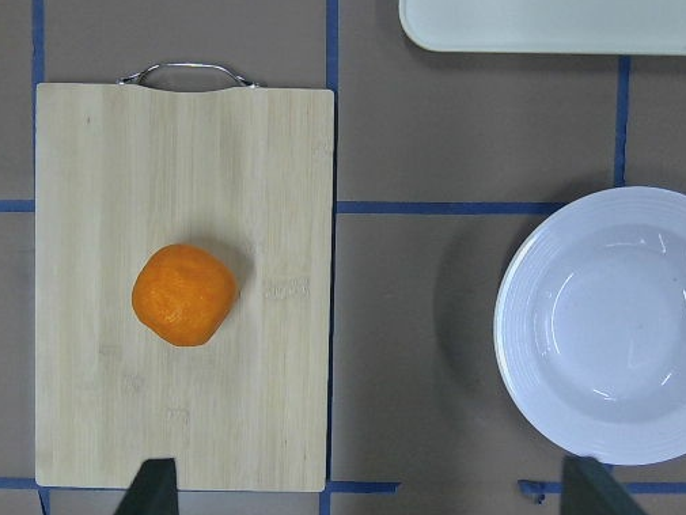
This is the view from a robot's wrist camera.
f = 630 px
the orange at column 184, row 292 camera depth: 442 mm
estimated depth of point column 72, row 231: 501 mm
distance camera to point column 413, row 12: 506 mm
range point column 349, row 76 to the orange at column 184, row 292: 220 mm
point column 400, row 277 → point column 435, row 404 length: 112 mm
